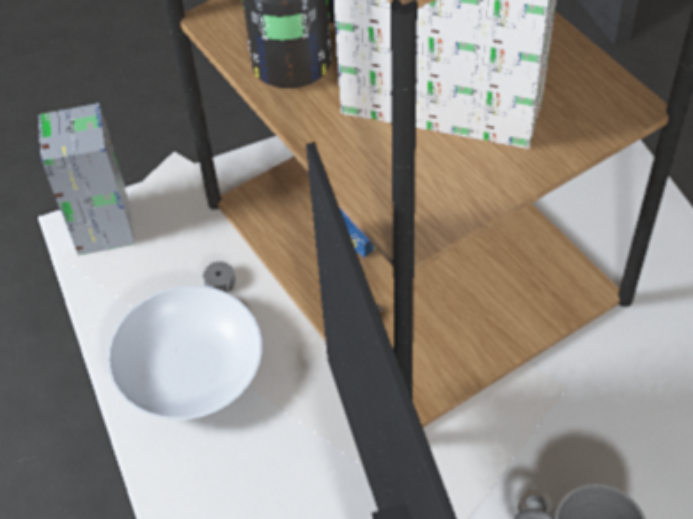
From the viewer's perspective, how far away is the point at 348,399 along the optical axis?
45.38 inches

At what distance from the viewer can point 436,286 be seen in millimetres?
1400

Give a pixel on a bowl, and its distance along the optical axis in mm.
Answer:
[183,353], 1367 mm

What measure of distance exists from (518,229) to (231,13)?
44.4 cm

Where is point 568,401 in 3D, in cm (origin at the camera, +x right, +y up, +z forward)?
(24.0, -15.5, 132.0)

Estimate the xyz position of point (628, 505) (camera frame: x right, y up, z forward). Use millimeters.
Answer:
(264, -232, 1144)

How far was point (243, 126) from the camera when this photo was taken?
9.127ft

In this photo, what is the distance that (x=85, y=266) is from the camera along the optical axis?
4.753 feet

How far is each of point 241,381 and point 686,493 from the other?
0.482 metres

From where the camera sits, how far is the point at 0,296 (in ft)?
8.289

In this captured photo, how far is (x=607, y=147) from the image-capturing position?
3.641 ft

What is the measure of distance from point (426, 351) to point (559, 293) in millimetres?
172

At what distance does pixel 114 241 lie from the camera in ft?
4.758

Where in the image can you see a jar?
(286, 9)

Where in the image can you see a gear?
[218,277]

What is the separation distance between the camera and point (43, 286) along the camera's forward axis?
253.8cm

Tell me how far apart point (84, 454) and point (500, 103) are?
148.2cm

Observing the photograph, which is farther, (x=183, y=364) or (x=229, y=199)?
(x=229, y=199)
